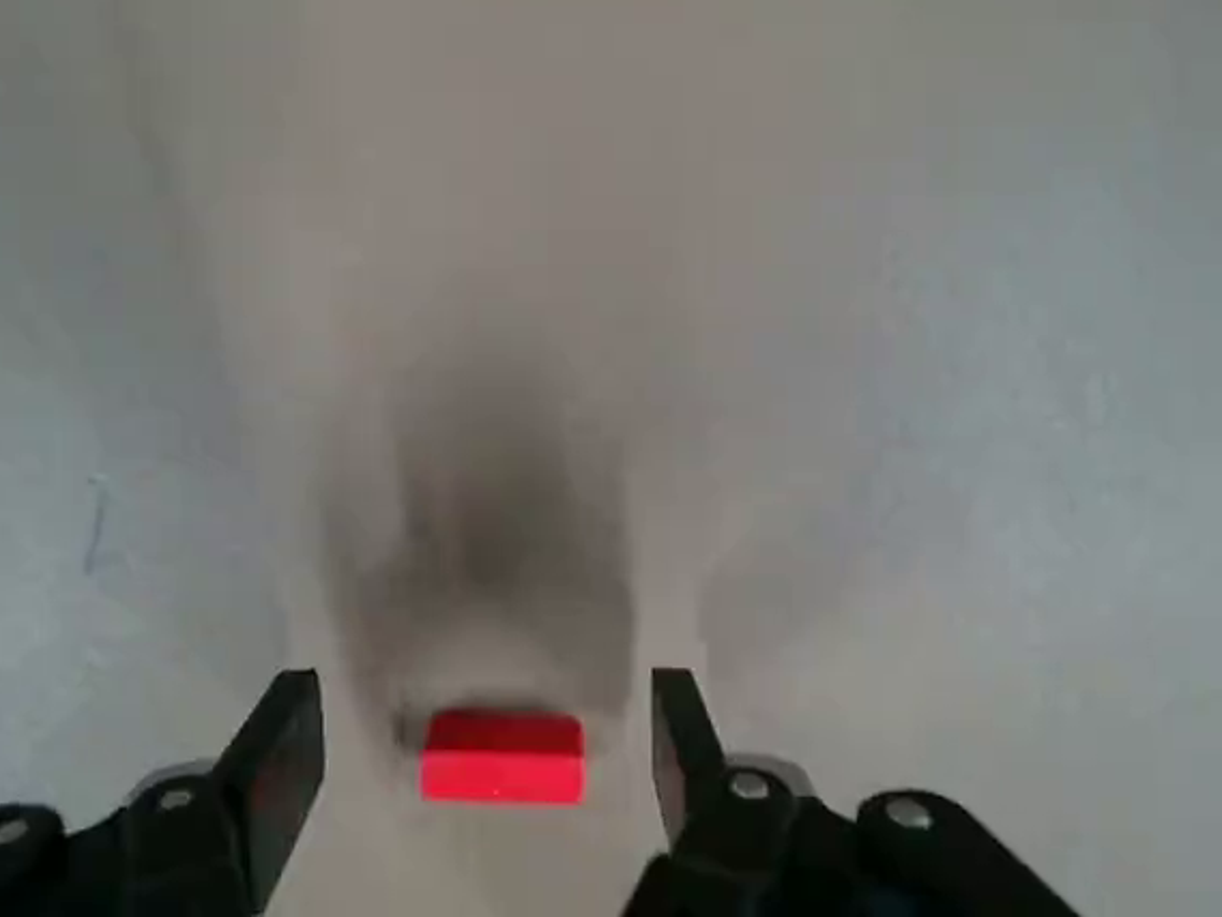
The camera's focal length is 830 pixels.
Q1. Can you tell whether the small red flat block is broader than 1.6 inches? Answer in JSON.
A1. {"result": false}

